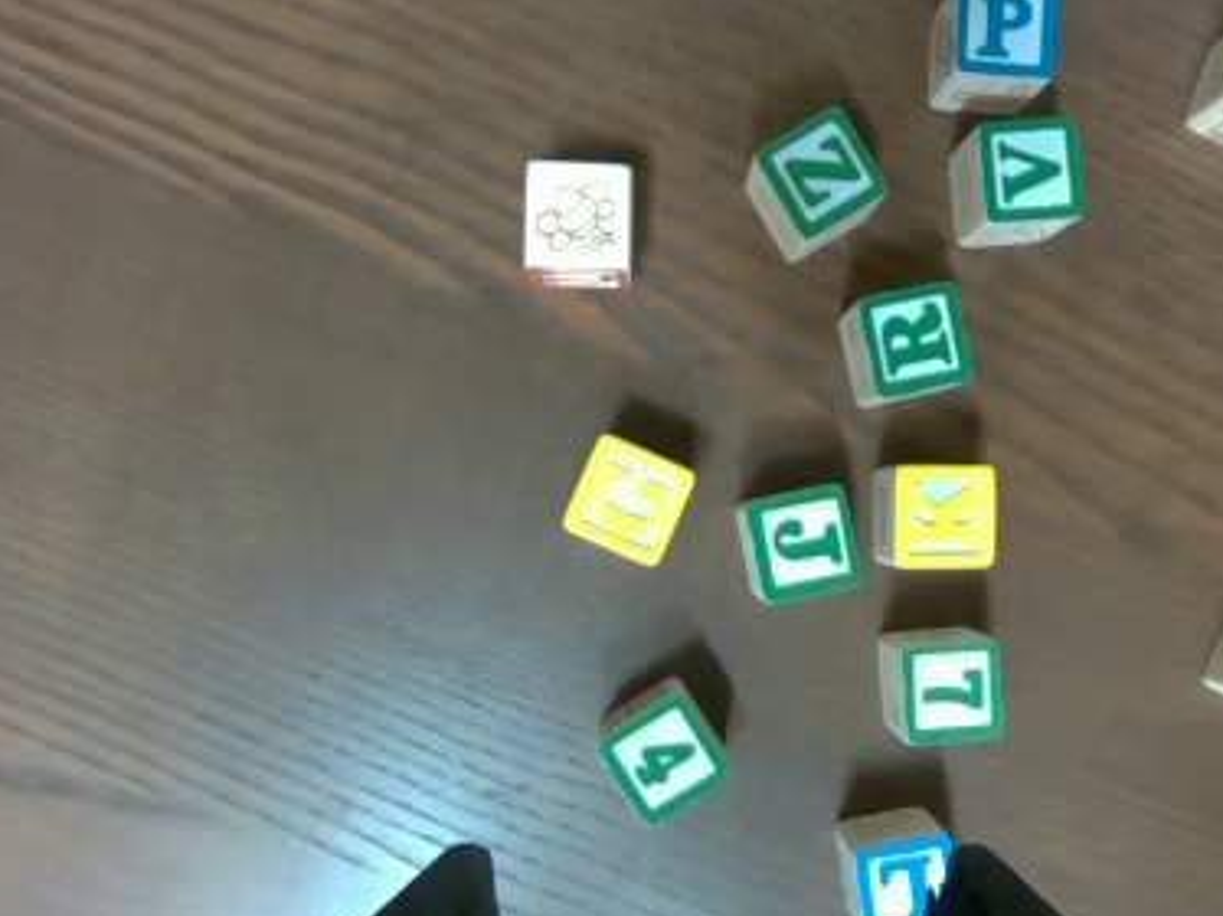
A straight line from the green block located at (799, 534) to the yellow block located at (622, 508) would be 2 inches long.
